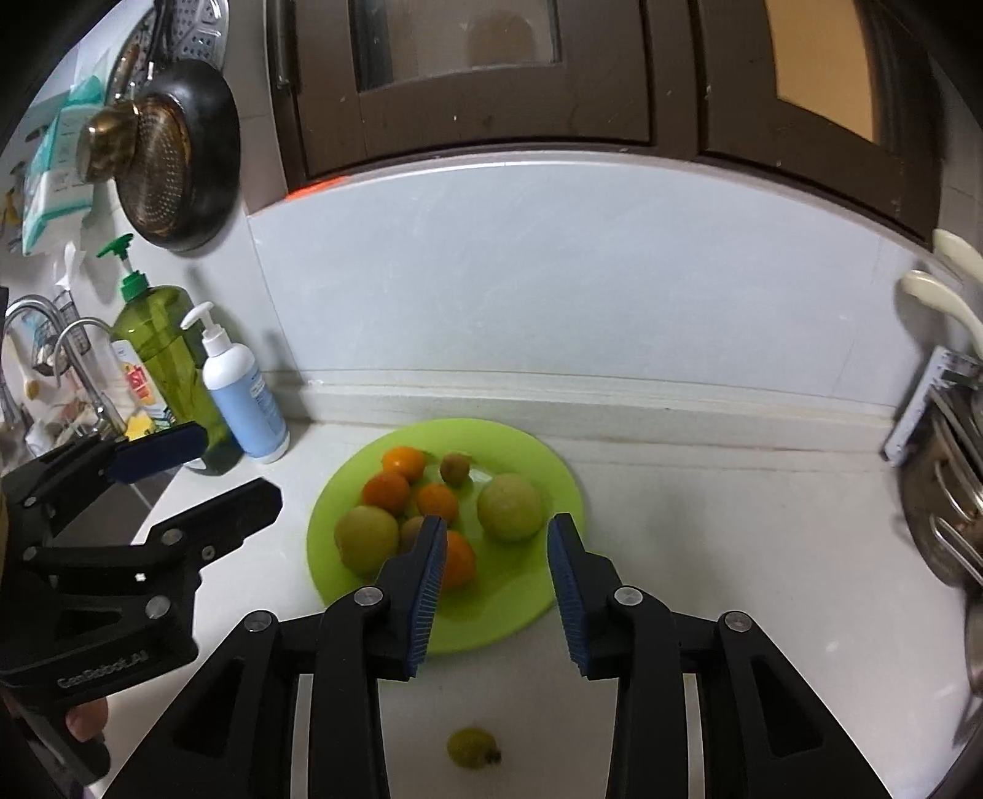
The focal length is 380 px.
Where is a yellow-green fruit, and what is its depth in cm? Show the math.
Location: (510, 503)
Edges: (505, 474), (514, 541)
Span in the image = sqrt((514 - 505)**2 + (541 - 474)**2) = 68 px
Actual span ~ 4.9 cm
Depth = focal length * actual span / span in the image = 380 * 4.9 / 68 = 27.4 cm
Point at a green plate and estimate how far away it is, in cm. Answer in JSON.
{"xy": [510, 592], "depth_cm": 23.6}
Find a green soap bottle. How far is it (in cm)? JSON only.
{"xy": [179, 386], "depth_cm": 28.1}
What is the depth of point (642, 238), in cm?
23.9
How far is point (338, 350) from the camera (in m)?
0.358
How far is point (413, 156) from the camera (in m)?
0.276
